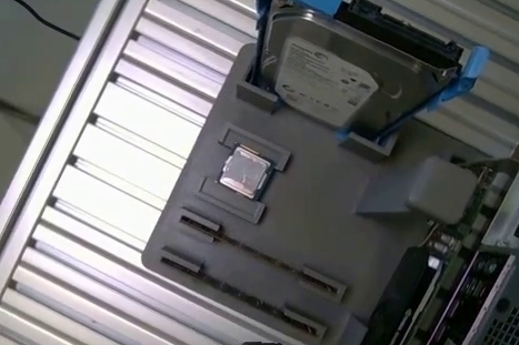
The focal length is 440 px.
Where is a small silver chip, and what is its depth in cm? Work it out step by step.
Location: (247, 171)
Edges: (225, 162), (265, 181)
Apparent size = √((265 − 225)² + (181 − 162)²) = 44 px
Real size ≈ 3.5 cm
Distance = focal length × real size / apparent size = 440 × 3.5 / 44 = 35.0 cm
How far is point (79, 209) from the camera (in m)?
0.37
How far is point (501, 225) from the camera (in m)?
0.36
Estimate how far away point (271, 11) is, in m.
0.23
